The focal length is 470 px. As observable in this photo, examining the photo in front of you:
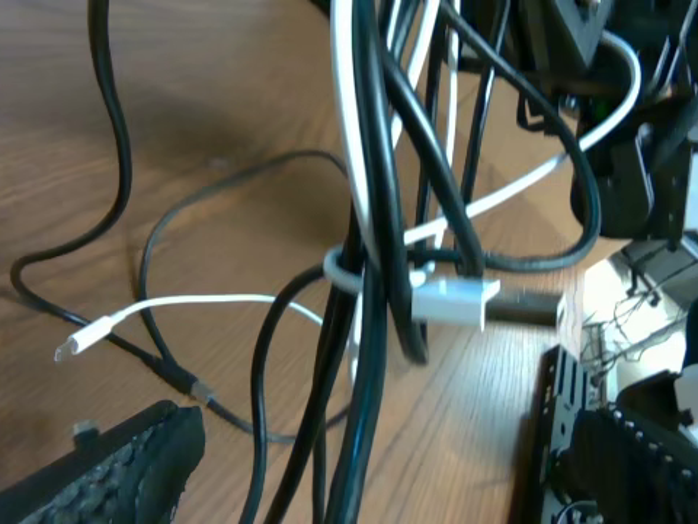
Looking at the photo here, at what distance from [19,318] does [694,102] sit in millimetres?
396

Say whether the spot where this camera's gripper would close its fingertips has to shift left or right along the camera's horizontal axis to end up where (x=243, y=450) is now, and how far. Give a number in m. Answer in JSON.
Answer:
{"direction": "left", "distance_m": 0.077}

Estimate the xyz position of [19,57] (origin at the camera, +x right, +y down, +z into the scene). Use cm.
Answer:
(-26.5, -16.5, 40.5)

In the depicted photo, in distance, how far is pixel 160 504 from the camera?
0.085 meters

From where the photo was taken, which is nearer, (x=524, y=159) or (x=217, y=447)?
(x=217, y=447)

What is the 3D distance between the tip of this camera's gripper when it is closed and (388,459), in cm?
31.0

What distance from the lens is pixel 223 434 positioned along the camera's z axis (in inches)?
12.53

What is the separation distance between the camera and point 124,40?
49.1 cm

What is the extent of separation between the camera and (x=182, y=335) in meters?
0.343

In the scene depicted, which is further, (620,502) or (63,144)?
(63,144)

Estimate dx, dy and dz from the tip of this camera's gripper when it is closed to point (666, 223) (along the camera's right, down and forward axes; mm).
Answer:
(177, -56, 163)

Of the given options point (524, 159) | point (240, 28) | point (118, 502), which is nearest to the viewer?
point (118, 502)

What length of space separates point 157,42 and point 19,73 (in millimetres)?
161

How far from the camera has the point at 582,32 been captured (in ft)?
0.534

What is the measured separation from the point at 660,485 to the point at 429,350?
1.391 ft

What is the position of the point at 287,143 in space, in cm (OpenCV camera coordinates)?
(-6.9, -13.5, 54.9)

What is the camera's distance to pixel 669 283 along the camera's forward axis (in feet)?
10.753

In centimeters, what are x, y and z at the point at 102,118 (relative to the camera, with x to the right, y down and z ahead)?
(-20.7, -12.1, 41.8)

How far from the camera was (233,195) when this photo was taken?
1.482 feet

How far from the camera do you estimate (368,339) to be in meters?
0.102

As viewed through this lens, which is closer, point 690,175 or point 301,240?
point 690,175

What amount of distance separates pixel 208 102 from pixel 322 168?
0.138 meters

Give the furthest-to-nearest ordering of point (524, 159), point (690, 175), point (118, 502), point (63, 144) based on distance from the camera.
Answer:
point (524, 159)
point (63, 144)
point (690, 175)
point (118, 502)

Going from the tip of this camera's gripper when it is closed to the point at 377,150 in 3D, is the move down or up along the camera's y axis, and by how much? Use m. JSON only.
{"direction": "up", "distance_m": 0.054}

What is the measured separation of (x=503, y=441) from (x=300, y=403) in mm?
230

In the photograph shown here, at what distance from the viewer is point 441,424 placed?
16.97 inches

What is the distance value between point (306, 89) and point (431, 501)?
0.520 metres
